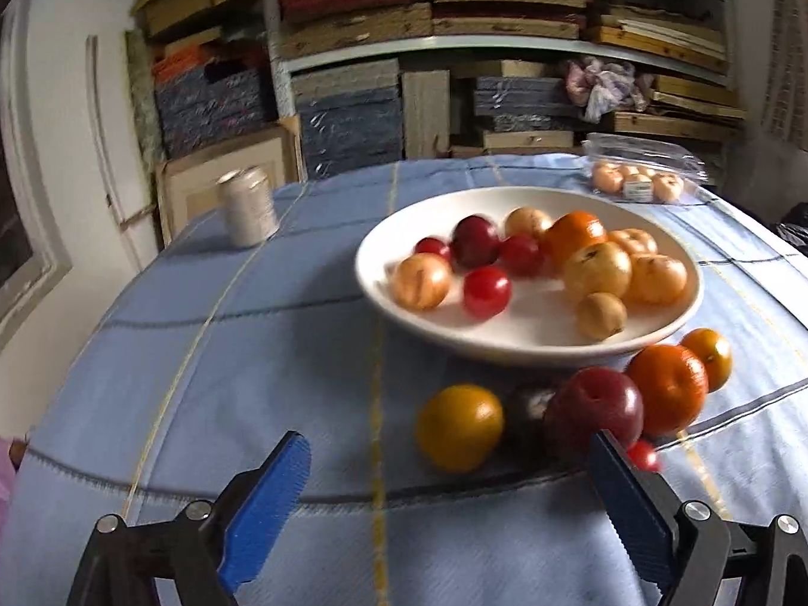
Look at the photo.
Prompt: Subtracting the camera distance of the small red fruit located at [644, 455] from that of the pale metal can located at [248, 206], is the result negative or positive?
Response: Positive.

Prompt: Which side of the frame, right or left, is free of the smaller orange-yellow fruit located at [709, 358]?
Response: Left.

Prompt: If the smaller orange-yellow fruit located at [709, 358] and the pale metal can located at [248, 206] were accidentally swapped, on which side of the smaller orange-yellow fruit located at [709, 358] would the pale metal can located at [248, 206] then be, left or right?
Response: Right.

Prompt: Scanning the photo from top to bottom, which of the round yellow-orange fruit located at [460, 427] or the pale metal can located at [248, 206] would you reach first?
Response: The pale metal can.

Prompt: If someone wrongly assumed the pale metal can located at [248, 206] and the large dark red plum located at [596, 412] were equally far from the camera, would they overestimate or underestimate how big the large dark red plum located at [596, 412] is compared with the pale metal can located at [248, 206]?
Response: Overestimate.

